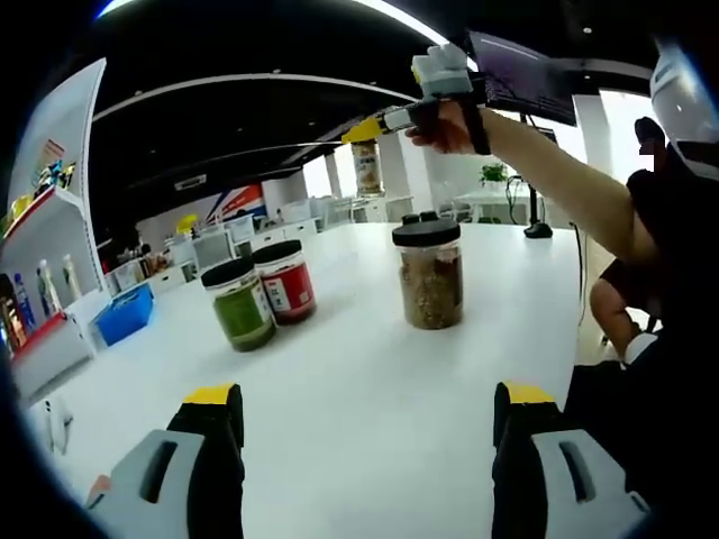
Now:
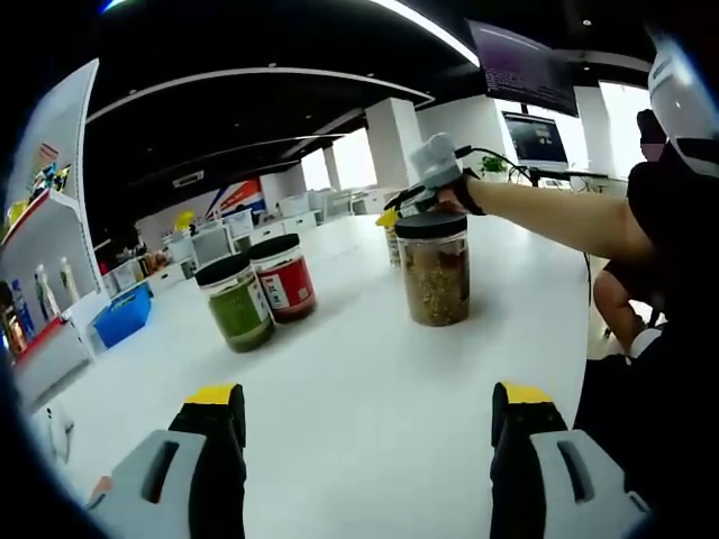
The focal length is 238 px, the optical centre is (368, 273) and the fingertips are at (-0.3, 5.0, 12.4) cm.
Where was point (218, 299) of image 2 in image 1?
[223, 300]
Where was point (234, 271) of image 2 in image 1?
[238, 274]
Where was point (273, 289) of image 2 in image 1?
[275, 292]
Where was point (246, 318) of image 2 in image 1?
[249, 319]
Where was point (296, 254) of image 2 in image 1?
[297, 259]
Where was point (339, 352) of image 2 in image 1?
[338, 352]
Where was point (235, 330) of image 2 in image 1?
[238, 330]
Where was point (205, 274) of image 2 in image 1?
[209, 276]
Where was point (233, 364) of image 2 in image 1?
[234, 363]
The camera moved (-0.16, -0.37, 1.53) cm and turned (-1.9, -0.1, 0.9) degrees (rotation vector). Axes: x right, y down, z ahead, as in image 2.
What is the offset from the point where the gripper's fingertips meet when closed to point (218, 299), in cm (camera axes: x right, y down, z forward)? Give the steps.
In image 1: (223, 300)
Lens distortion: too large to triangulate
Estimated depth ~ 25.9 cm
Right of the camera ~ -19.0 cm
Down from the camera ~ 3.3 cm
Offset = (right, down, depth) - fingertips = (-19.0, 3.3, 25.9) - (-0.3, 5.0, 12.4) = (-18.7, -1.7, 13.5) cm
Between the fingers? no
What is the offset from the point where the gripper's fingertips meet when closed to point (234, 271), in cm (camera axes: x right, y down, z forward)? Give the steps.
In image 1: (238, 274)
Lens distortion: too large to triangulate
Estimated depth ~ 26.7 cm
Right of the camera ~ -16.9 cm
Down from the camera ~ -0.3 cm
Offset = (right, down, depth) - fingertips = (-16.9, -0.3, 26.7) - (-0.3, 5.0, 12.4) = (-16.6, -5.3, 14.3) cm
Between the fingers? no
